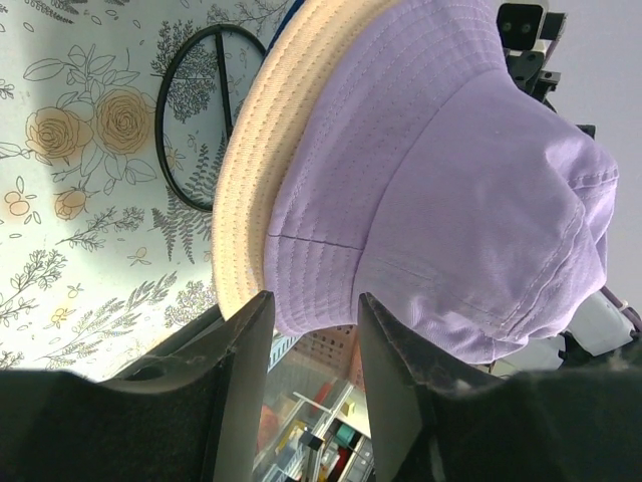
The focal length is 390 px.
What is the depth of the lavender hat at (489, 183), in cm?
19.8
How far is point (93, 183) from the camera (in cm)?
23.0
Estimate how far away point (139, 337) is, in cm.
30.4
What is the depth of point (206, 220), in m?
0.33
